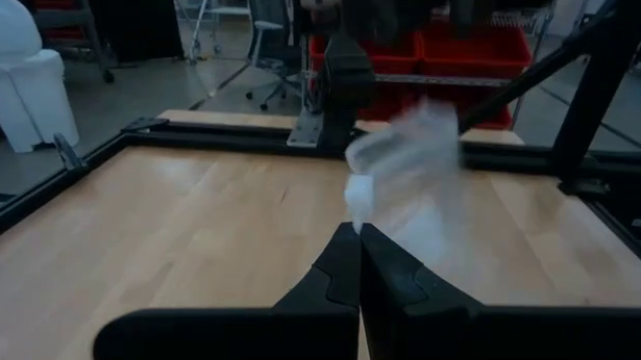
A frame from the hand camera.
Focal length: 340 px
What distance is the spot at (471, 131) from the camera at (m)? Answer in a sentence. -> The spot at (471, 131) is at a depth of 0.663 meters.
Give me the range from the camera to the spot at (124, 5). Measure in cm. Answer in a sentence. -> Looking through the camera, the spot at (124, 5) is about 376.9 centimeters away.
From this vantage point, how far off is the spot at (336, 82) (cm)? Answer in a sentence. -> Seen from the camera, the spot at (336, 82) lies at a depth of 48.2 centimeters.
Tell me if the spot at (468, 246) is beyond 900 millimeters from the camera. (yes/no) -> no
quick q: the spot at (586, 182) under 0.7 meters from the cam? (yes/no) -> yes
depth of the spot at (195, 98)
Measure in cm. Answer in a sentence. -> The depth of the spot at (195, 98) is 322.7 centimeters.
